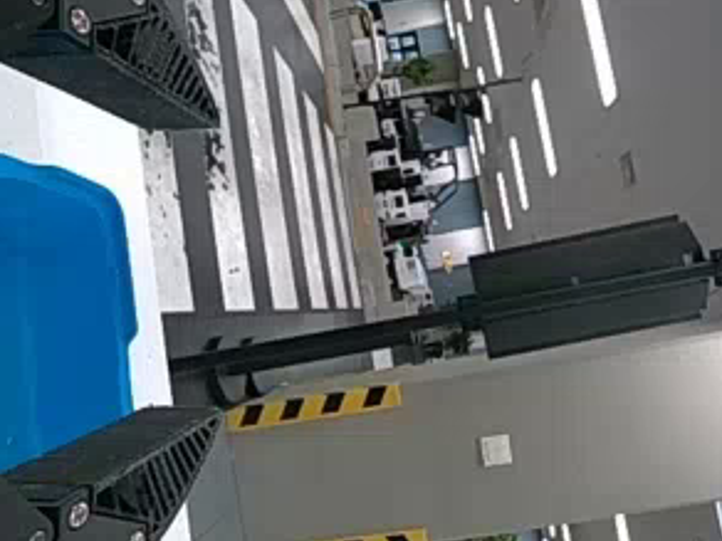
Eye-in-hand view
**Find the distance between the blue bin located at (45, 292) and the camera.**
1.4ft

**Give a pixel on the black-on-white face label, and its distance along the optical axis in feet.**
not found

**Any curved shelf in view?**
no

